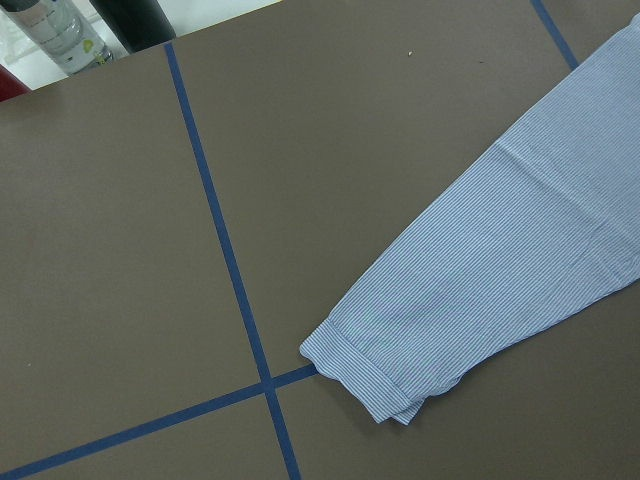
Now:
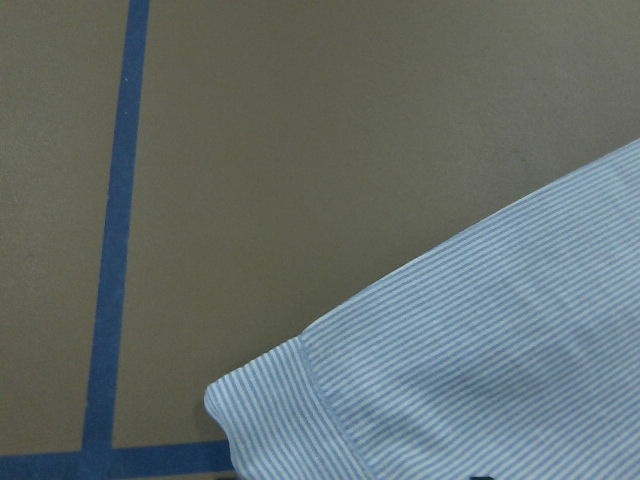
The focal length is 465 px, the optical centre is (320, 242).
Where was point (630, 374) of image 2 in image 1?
[470, 292]
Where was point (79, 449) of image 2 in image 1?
[260, 381]
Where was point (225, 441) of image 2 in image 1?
[312, 363]
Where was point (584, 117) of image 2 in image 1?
[435, 169]
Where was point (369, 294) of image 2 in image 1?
[351, 291]
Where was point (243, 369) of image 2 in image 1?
[310, 336]
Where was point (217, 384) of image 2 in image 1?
[302, 344]
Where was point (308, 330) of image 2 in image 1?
[330, 314]
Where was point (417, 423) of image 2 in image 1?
[382, 337]
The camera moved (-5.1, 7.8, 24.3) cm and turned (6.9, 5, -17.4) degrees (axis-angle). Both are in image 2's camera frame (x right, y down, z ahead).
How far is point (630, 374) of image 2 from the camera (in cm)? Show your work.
Same point in image 1: (470, 292)
Lens distortion: small
With the camera's turn undone = (470, 292) rotated by (-6.9, -5, 17.4) degrees = (400, 384)
Shift in x = 400 - 630 = -230 px
Pixels from centre = 400 - 320 = 80 px
Depth = (focal length * move right - pixels from centre * move ahead) / shift = (465 * (-5.1) - 80 * 24.3) / (-230) = (-2371.5 - 1944) / (-230) = -4315.5 / (-230) = 18.8 cm
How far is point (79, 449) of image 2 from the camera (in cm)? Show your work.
Same point in image 1: (260, 381)
Lens distortion: small
With the camera's turn undone = (260, 381) rotated by (-6.9, -5, 17.4) degrees = (165, 414)
Shift in x = 165 - 79 = 86 px
Pixels from centre = 165 - 320 = -155 px
Depth = (focal length * move right - pixels from centre * move ahead) / shift = (465 * (-5.1) - (-155) * 24.3) / 86 = (-2371.5 - (-3766.5)) / 86 = 1395 / 86 = 16.2 cm
